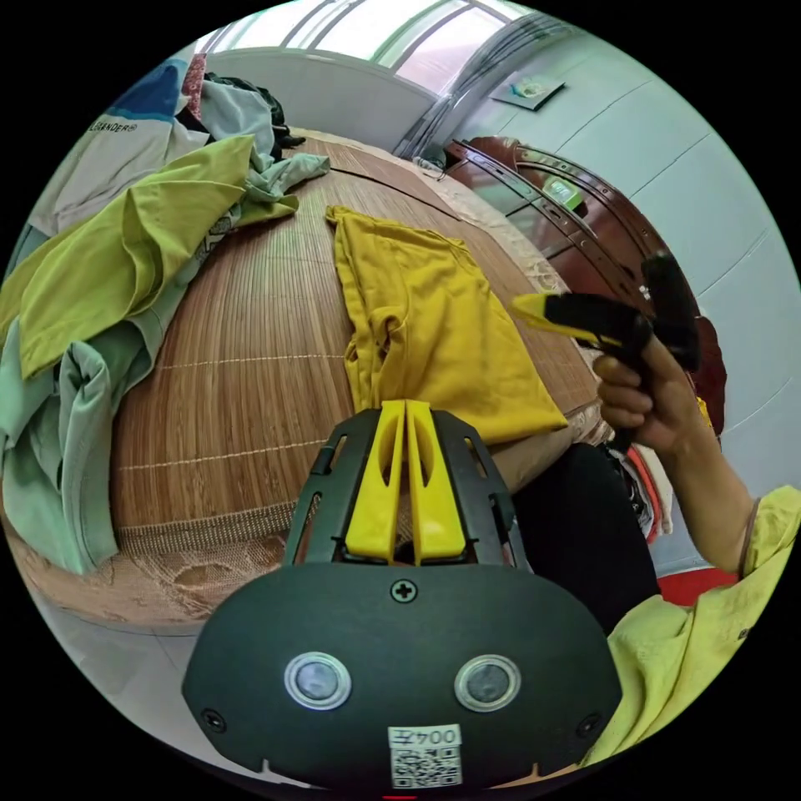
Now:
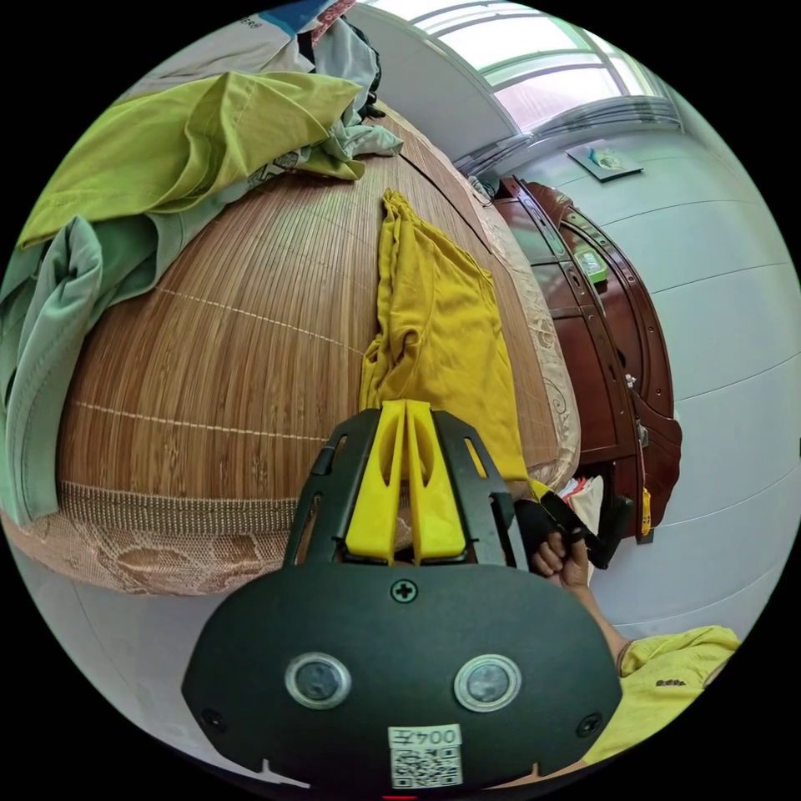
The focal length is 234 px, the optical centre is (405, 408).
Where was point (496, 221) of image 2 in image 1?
[456, 188]
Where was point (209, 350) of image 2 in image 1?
[209, 399]
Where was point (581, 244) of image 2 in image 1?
[547, 178]
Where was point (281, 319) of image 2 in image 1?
[261, 354]
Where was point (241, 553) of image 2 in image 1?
[274, 555]
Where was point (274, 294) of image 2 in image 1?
[250, 337]
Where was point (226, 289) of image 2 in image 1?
[210, 348]
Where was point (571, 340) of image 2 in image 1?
[573, 273]
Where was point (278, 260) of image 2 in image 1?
[245, 309]
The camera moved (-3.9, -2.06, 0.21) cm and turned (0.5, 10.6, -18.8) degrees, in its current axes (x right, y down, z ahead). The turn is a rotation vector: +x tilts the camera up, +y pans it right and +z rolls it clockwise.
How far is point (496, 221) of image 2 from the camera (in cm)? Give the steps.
Same point in image 1: (456, 188)
Lens distortion: too large to triangulate
Depth ~ 110.7 cm
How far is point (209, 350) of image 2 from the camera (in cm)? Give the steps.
Same point in image 1: (209, 399)
Lens distortion: too large to triangulate
Depth ~ 10.3 cm
